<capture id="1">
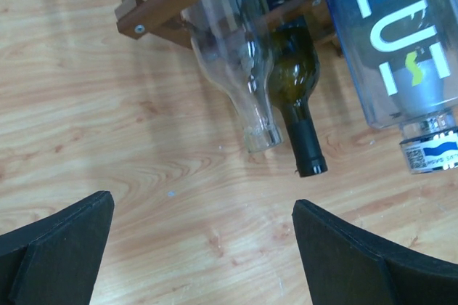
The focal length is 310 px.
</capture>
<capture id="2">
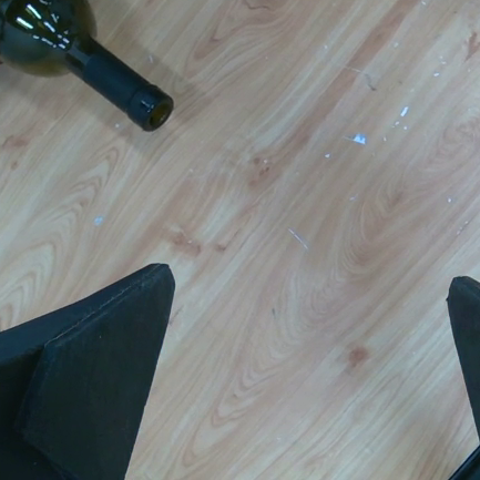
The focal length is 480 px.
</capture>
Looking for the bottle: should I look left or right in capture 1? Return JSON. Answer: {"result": "right"}
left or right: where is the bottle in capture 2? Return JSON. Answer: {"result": "left"}
